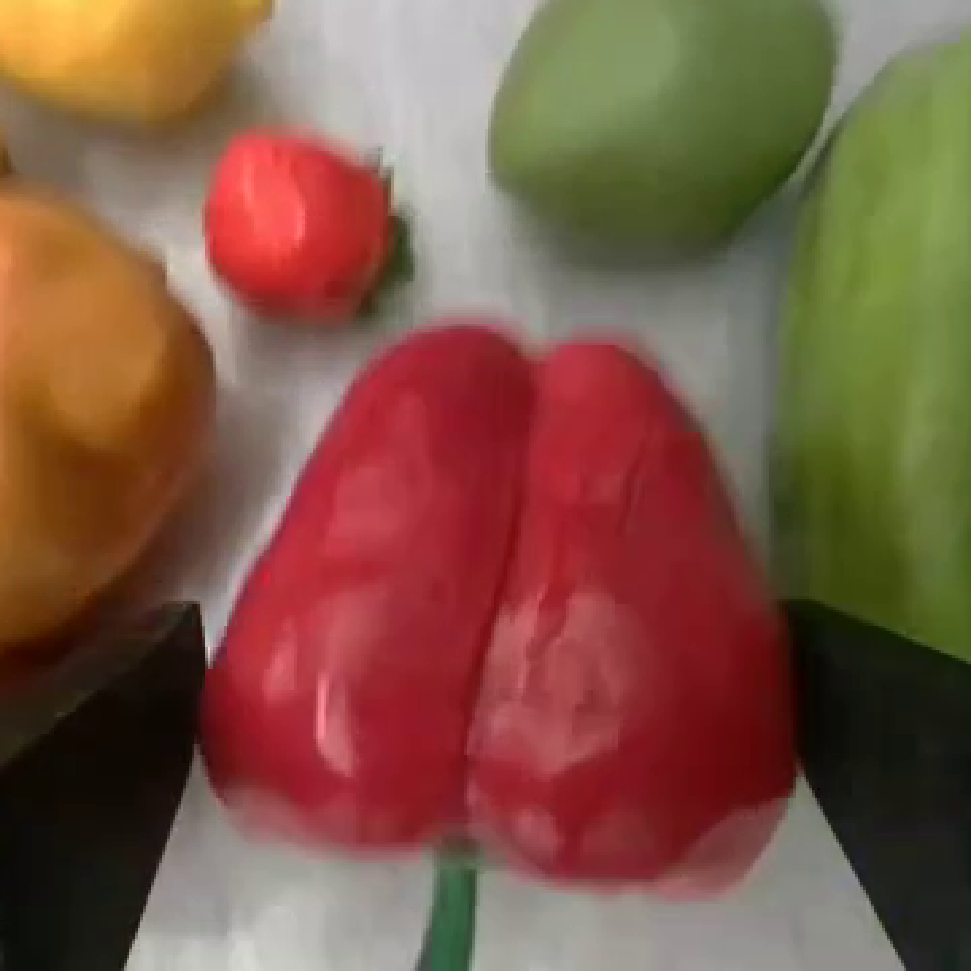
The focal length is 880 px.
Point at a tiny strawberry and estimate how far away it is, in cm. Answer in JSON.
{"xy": [300, 222], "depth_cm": 13.5}
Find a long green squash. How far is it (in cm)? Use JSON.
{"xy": [953, 351], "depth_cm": 11.5}
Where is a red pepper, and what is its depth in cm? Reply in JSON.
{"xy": [511, 621], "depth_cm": 8.5}
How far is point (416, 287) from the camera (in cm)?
16.4
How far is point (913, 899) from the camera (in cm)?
8.2
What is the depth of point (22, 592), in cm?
10.9
